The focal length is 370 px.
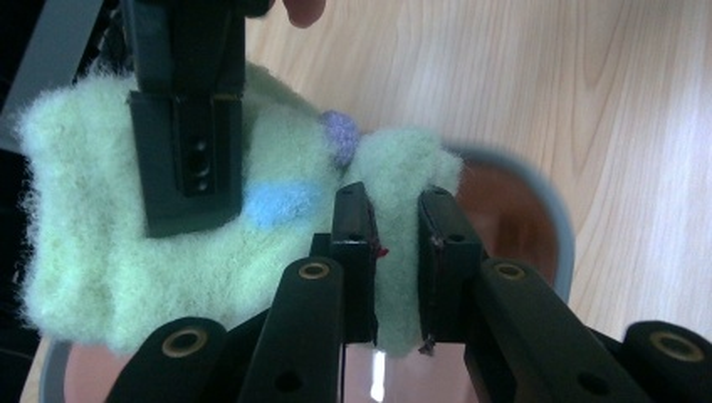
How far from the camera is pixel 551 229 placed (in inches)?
7.65

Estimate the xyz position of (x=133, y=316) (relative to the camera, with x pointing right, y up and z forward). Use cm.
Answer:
(-5.8, -3.0, 9.4)

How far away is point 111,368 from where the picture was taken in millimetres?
248

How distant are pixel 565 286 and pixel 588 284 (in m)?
0.01

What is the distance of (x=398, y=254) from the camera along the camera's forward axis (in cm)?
9.0

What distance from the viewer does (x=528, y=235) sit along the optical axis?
199 millimetres

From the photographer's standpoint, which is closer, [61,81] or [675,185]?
[675,185]

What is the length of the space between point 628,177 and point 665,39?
3.03 inches

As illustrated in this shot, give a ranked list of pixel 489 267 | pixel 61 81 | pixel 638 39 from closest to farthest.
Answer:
1. pixel 489 267
2. pixel 638 39
3. pixel 61 81

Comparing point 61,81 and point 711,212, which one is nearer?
point 711,212

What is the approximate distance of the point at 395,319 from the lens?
8.7 cm

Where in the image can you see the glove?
(109,252)

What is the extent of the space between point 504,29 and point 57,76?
162.3cm

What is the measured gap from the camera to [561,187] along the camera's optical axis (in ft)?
0.65

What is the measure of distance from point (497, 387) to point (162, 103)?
3.39 inches

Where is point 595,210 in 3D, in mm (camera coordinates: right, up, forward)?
(124, -5, 187)

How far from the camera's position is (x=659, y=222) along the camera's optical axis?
0.17m

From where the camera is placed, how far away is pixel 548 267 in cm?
19.1
